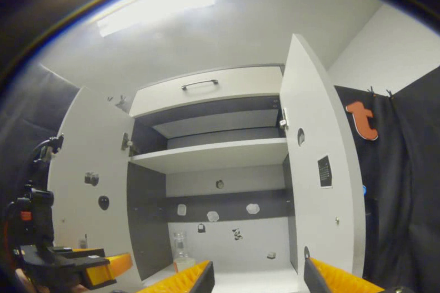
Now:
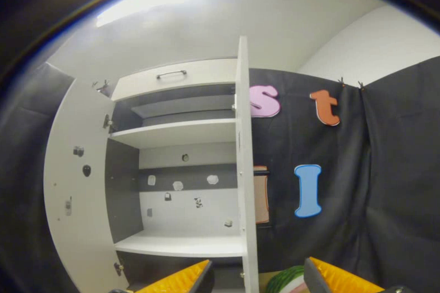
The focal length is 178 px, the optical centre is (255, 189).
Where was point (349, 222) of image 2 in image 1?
[393, 242]
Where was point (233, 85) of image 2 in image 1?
[276, 97]
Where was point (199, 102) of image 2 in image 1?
[233, 119]
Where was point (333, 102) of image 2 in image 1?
[368, 115]
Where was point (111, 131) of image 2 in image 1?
[132, 154]
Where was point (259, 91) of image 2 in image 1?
hidden
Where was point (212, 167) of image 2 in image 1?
[252, 194]
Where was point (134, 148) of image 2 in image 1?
[160, 173]
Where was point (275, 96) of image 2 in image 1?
hidden
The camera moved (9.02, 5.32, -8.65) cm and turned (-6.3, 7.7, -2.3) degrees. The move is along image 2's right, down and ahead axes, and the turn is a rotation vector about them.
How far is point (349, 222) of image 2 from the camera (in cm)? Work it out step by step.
In image 1: (393, 242)
Lens distortion: too large to triangulate
Depth by eye: about 98.4 cm
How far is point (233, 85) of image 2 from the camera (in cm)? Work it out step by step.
In image 1: (276, 97)
Lens distortion: too large to triangulate
Depth by eye: about 51.7 cm
